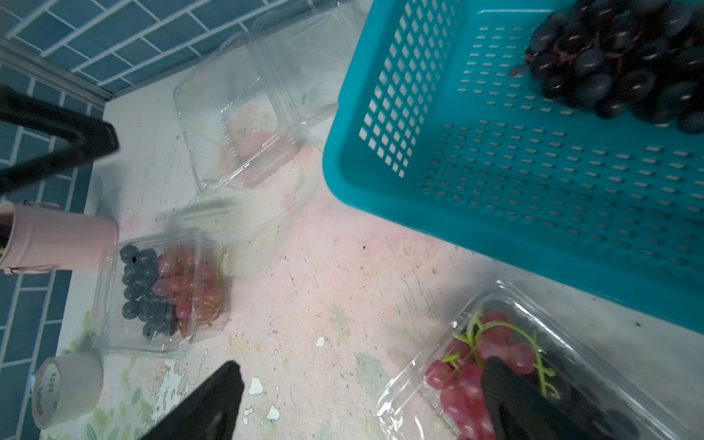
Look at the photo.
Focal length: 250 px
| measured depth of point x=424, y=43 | 8.6 inches |
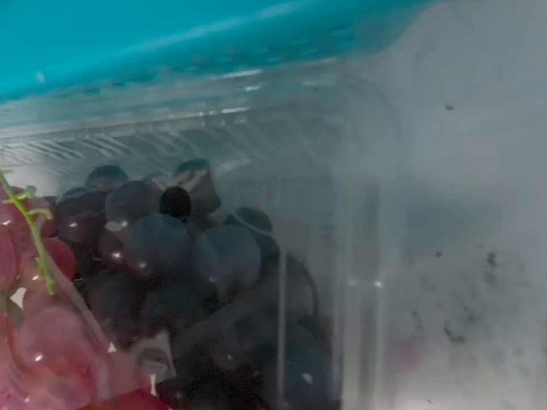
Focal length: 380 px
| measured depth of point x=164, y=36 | 2.1 inches |
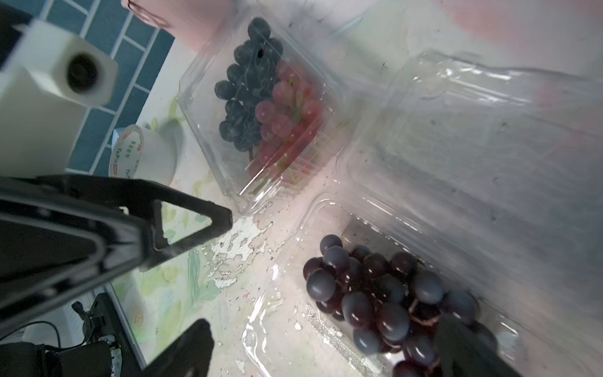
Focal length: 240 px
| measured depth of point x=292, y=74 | 7.8 inches |
